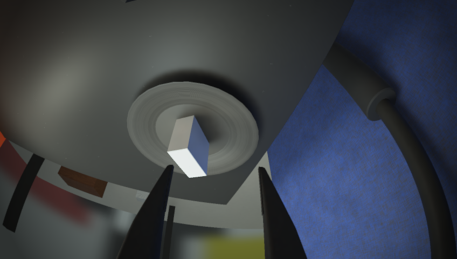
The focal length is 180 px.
From the fingertips, the nearer of the box @ [189, 147] and the plate @ [210, 114] is the box.
Only counting the approach direction, the point at [171, 108] is forward of the fingertip plane by 160 millimetres.
Relative to the gripper, the point at [291, 24] is on the right.
Looking down the gripper's axis, the fingertips are behind the point at [132, 113] by 143 millimetres.
To grasp the point at [171, 108], the jaws have to slide left.
Relative to the jaws, the side-to-side position of the point at [132, 113] is 162 millimetres left.
